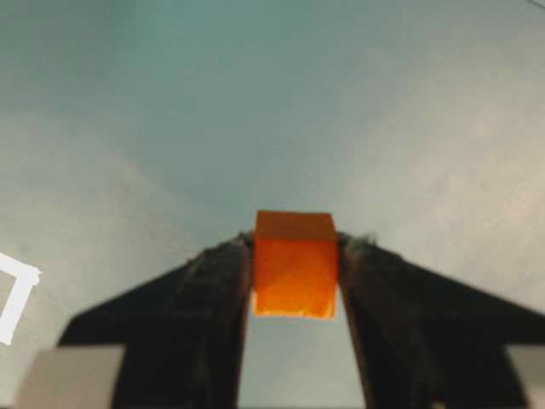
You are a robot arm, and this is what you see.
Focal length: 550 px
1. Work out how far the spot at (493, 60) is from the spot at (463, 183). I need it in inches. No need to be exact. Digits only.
3
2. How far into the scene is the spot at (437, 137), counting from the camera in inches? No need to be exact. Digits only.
14
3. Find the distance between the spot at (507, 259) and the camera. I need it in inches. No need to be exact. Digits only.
15
